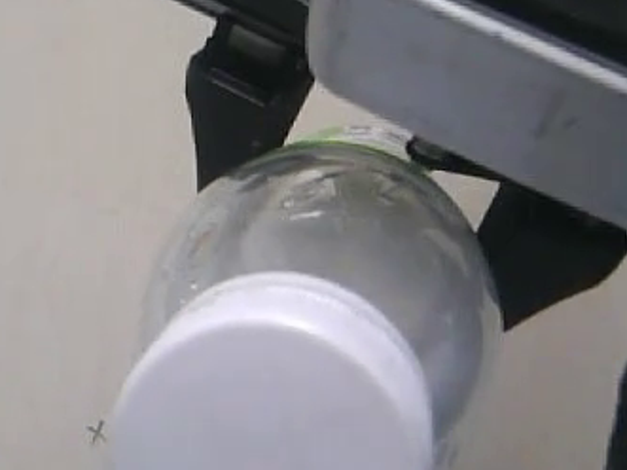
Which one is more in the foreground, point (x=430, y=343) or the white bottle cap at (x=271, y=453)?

I'd say the white bottle cap at (x=271, y=453).

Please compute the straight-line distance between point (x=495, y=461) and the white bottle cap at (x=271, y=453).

Roughly 238mm in a straight line.

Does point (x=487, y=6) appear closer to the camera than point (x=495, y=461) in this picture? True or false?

true

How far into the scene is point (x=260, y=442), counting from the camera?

The depth is 106mm.

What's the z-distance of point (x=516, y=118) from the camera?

Roughly 125mm.

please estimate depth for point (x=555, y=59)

It's 119mm away.

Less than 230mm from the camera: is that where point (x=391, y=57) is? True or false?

true

